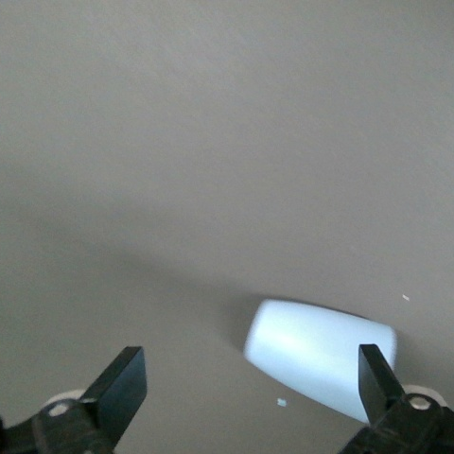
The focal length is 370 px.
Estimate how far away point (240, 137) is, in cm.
31.8
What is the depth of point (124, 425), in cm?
13.2
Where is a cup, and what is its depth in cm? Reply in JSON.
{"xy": [318, 357], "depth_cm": 29.5}
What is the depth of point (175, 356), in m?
0.35
